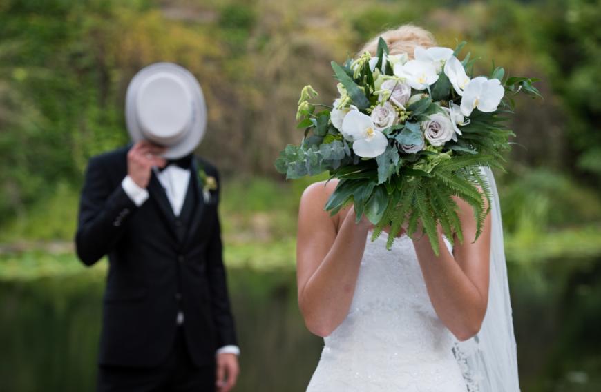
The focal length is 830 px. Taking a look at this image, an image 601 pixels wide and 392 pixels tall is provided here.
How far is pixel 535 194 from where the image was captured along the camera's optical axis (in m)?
15.6

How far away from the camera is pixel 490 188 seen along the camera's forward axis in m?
2.46

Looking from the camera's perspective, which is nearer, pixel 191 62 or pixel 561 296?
pixel 561 296

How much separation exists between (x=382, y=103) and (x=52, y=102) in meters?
12.2

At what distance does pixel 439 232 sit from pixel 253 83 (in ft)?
42.1

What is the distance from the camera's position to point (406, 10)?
18.4 m

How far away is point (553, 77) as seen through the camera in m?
18.8

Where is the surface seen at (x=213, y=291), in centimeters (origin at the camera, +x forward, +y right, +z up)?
(382, -40, -44)

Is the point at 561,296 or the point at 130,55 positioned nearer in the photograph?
the point at 561,296

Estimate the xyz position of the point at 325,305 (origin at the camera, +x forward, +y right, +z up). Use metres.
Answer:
(2.37, 0.07, -0.31)

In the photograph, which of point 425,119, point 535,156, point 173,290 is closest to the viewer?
point 425,119

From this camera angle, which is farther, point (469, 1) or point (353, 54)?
point (469, 1)

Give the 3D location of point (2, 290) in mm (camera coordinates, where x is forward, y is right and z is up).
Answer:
(9477, -3411, -1079)

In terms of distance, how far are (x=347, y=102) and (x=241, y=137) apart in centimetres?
1238

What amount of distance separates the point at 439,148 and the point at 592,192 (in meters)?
16.5

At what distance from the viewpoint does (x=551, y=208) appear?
52.7ft

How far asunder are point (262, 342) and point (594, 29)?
13.8 m

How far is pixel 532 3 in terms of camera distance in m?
20.7

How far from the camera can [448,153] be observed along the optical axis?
82.9 inches

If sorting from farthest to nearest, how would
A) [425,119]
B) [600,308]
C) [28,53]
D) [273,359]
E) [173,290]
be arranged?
[28,53], [600,308], [273,359], [173,290], [425,119]

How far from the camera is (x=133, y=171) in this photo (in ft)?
11.6

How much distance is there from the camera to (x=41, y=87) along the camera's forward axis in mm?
13422

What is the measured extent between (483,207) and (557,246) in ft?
41.3
